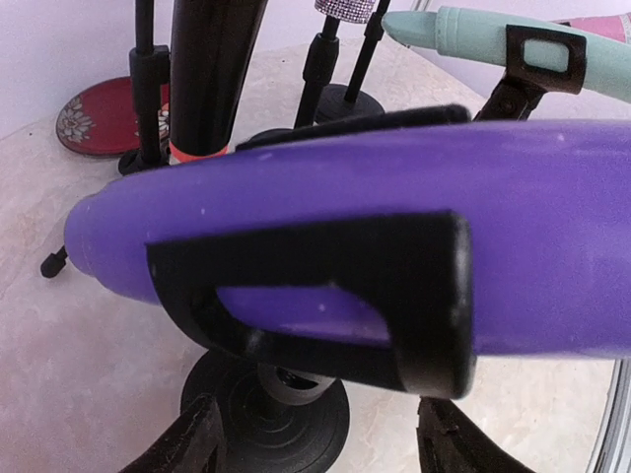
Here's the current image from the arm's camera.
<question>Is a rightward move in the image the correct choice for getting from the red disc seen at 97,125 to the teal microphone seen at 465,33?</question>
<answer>yes</answer>
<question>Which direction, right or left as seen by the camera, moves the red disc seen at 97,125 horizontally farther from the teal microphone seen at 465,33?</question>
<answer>left</answer>
